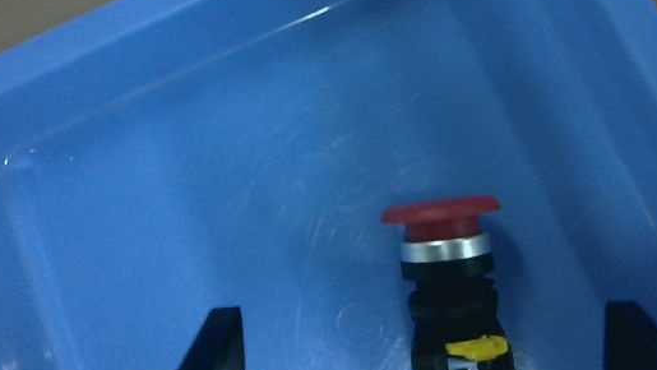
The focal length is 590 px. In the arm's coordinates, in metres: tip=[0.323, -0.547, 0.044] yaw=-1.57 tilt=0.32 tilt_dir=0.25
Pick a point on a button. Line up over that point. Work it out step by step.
Button: at (447, 273)
Spot straight below the gripper: (420, 307)
Error right in the picture ≈ 0.009 m
Error up in the picture ≈ 0.010 m
Picture right, in the arm's axes = (cos(yaw), sin(yaw)) = (cos(-1.57), sin(-1.57)) = (0.001, -1.000)
Picture up, in the arm's axes = (-sin(yaw), cos(yaw)) = (1.000, 0.001)
Move = error right × picture right + error up × picture up = 0.009 × (0.001, -1.000) + 0.010 × (1.000, 0.001) = (0.010, -0.009) m
Target = tip + move = (0.323, -0.547) + (0.010, -0.009) = (0.333, -0.556) m
Length of the move = √(0.010² + (-0.009)²) = 0.013 m
Lined up before the move (within 0.02 m)? 0.013 < 0.02, so yes
